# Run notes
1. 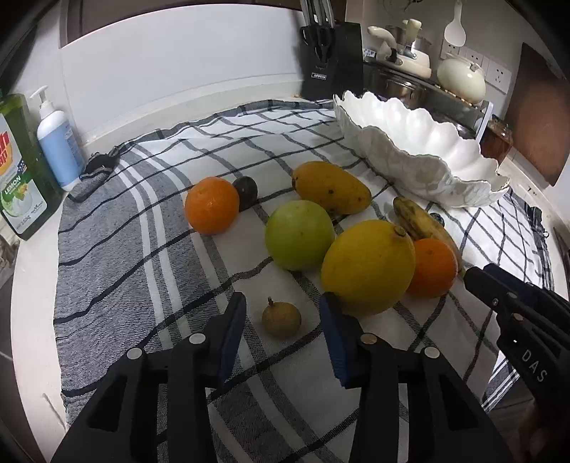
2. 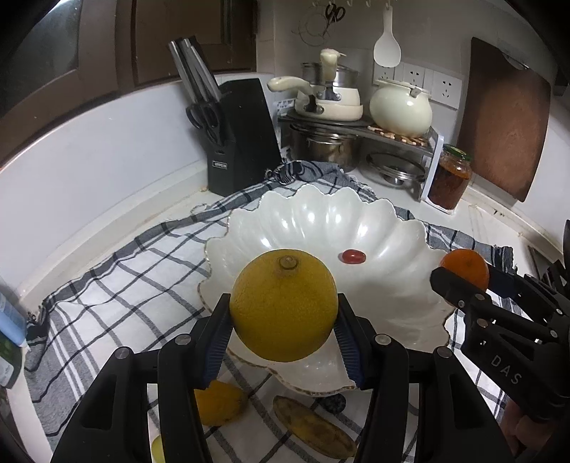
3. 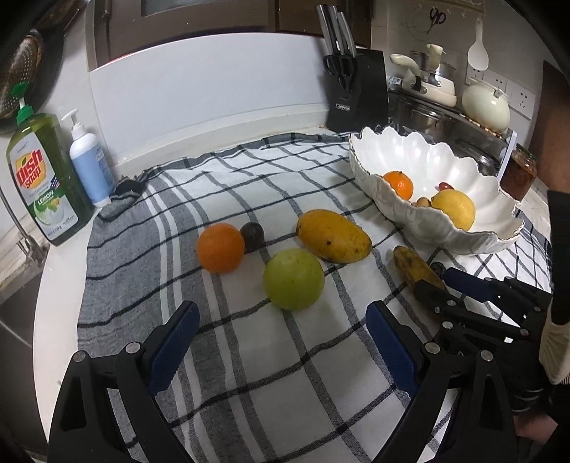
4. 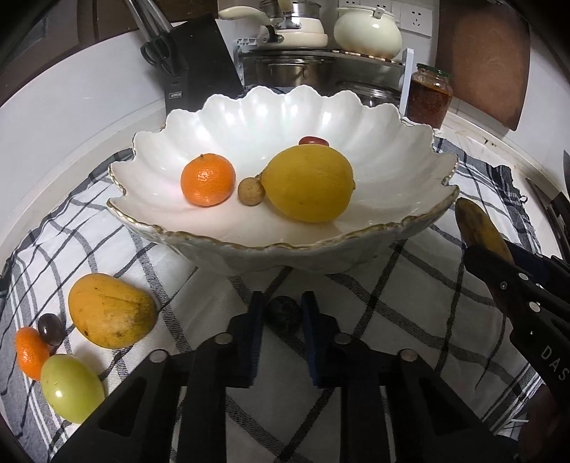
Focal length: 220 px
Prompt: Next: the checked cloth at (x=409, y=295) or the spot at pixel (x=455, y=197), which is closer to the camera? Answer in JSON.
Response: {"result": "spot at pixel (x=455, y=197)"}

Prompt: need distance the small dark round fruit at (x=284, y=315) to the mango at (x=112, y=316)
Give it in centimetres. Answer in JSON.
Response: {"result_cm": 10.2}

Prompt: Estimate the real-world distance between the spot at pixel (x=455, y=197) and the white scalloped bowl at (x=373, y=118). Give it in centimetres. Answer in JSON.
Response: {"result_cm": 18.5}

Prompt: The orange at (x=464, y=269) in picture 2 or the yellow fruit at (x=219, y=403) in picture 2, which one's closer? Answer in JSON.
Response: {"result": "orange"}

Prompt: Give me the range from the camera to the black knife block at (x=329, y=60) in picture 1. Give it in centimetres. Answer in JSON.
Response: {"result_cm": 35.6}

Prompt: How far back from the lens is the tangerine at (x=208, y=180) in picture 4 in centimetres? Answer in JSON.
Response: {"result_cm": 15.8}

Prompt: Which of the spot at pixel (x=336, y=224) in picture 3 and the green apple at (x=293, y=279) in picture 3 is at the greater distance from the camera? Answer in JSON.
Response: {"result": "spot at pixel (x=336, y=224) in picture 3"}

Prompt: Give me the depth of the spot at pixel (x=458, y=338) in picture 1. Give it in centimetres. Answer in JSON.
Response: {"result_cm": 12.2}

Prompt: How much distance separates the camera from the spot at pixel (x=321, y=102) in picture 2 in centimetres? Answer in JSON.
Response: {"result_cm": 42.5}

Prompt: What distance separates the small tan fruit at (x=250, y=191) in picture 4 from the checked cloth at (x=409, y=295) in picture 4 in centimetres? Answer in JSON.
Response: {"result_cm": 13.9}

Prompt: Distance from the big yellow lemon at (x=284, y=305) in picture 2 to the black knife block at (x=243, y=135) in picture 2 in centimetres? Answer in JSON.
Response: {"result_cm": 36.3}

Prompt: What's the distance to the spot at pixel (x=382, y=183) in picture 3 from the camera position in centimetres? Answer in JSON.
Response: {"result_cm": 18.9}

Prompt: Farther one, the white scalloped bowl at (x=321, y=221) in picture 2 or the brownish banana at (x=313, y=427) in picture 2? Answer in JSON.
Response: {"result": "white scalloped bowl"}

